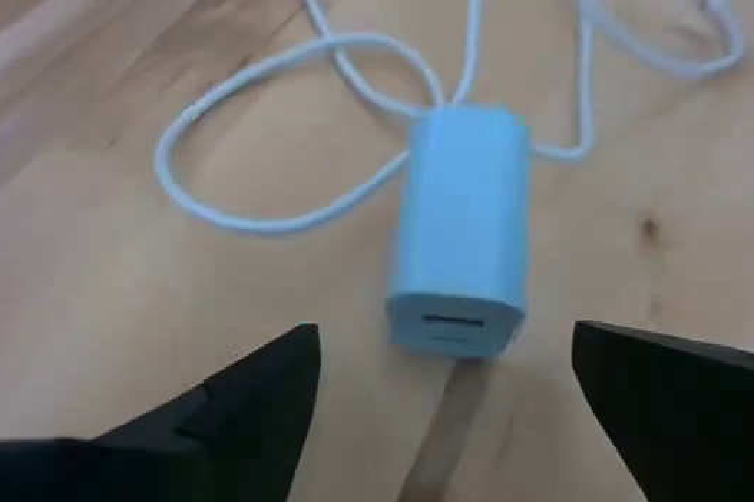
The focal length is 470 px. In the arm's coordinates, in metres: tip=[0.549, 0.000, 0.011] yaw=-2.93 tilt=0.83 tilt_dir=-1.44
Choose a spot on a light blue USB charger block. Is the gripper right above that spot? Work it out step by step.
Light blue USB charger block: at (459, 235)
Where the gripper would land: (447, 339)
Gap right in the picture ≈ 0.000 m
Gap up in the picture ≈ 0.016 m
Picture right, in the arm's axes = (cos(yaw), sin(yaw)) = (cos(-2.93), sin(-2.93)) = (-0.978, -0.210)
Picture up, in the arm's axes = (-sin(yaw), cos(yaw)) = (0.210, -0.978)
Move = gap right · picture right + gap up · picture up = 0.000 · (-0.978, -0.210) + 0.016 · (0.210, -0.978) = (0.003, -0.016) m
Target = tip + move = (0.549, 0.000) + (0.003, -0.016) = (0.552, -0.016) m
Distance to move = √(0.003² + (-0.016)²) = 0.016 m
Lined up (within 0.02 m)? 0.016 < 0.02, so yes
